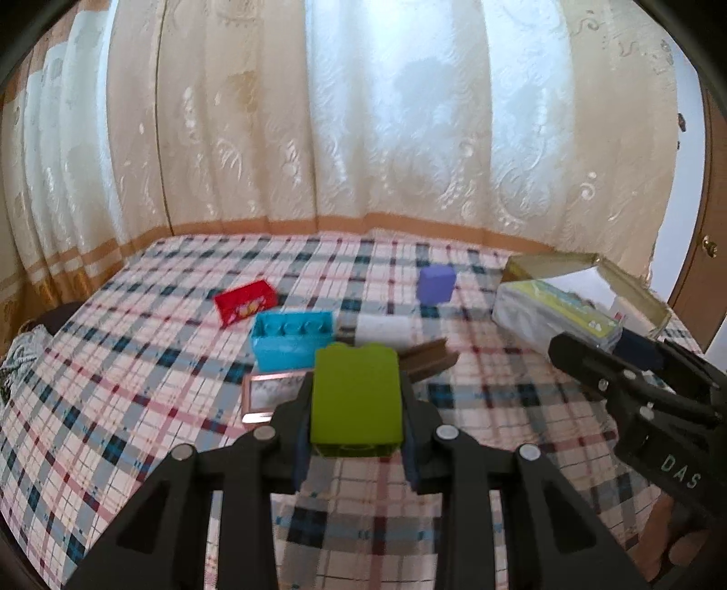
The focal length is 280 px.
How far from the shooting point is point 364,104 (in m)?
0.328

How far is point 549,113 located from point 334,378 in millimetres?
468

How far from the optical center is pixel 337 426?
0.286 feet

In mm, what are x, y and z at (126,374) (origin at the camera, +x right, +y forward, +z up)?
(-225, 199, -63)

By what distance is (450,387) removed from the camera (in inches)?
8.33

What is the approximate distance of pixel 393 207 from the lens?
1.420ft

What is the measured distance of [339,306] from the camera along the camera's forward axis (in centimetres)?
29.6

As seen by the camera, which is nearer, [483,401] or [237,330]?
[483,401]

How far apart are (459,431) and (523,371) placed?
7.67 inches

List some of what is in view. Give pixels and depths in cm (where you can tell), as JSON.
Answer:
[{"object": "white block", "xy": [384, 329], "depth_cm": 23.6}, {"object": "lime-green toy block", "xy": [357, 400], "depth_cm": 9.3}, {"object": "plaid bed cover", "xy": [136, 363], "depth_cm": 21.2}, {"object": "purple cube", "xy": [436, 284], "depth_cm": 28.9}, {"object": "red box", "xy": [248, 302], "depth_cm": 26.5}, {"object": "pink-framed mirror", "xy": [273, 395]}]

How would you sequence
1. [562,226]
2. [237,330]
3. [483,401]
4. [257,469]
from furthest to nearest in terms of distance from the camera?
[562,226] → [237,330] → [483,401] → [257,469]

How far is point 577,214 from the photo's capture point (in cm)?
35.8

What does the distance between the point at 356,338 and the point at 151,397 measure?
192 mm

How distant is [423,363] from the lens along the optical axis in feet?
0.713

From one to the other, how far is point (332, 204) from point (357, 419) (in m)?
0.383

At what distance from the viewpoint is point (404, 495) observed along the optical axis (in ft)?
0.466

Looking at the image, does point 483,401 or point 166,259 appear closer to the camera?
point 483,401

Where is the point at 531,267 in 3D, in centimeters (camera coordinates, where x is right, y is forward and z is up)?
(24.3, 32.6, 6.0)
